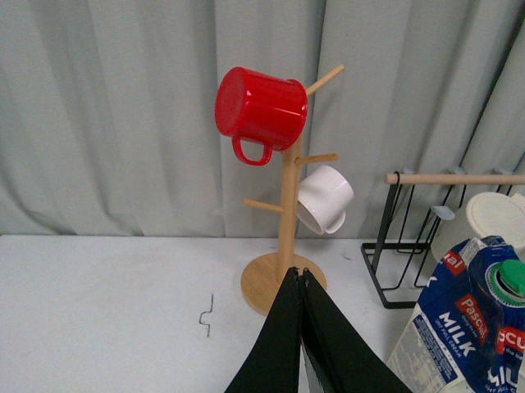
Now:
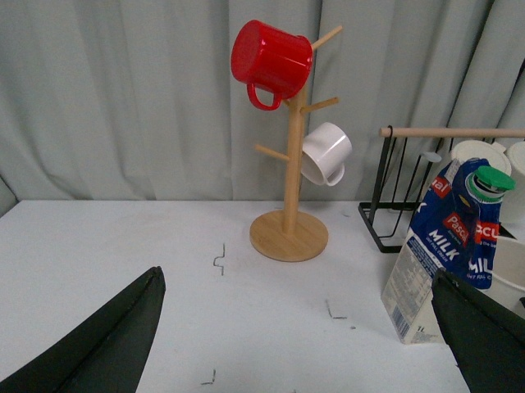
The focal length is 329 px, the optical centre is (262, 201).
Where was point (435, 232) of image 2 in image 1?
[446, 316]
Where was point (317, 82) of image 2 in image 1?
[316, 121]
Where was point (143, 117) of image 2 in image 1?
[124, 156]
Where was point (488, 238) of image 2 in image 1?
[512, 346]
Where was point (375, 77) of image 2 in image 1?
[380, 115]
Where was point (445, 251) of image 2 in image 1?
[459, 343]
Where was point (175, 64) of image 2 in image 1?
[158, 101]
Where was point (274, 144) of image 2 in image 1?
[268, 184]
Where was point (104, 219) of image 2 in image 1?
[86, 259]
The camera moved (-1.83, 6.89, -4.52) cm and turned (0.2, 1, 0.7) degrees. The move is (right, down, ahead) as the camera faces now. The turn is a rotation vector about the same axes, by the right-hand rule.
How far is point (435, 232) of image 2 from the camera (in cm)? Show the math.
Match in image 1: (446, 316)
Lens distortion: small
Corrected for the turn = (446, 316) rotated by (-0.2, -1, -0.7) degrees = (440, 314)
Shift in y = 314 - 232 = 82 px
Pixels from centre = 314 - 201 = 113 px
Depth = (focal length * move down - pixels from centre * move ahead) / shift = (329 * 6.89 - 113 * (-4.52)) / 82 = (2266.81 - (-510.76)) / 82 = 2777.57 / 82 = 33.9 cm
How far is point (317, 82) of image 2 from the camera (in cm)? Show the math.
Match in image 1: (316, 121)
Lens distortion: small
Corrected for the turn = (316, 121) rotated by (-0.2, -1, -0.7) degrees = (309, 122)
Shift in y = 122 - 82 = 40 px
Pixels from centre = 122 - 201 = -79 px
Depth = (focal length * move down - pixels from centre * move ahead) / shift = (329 * 6.89 - (-79) * (-4.52)) / 40 = (2266.81 - 357.08) / 40 = 1909.73 / 40 = 47.7 cm
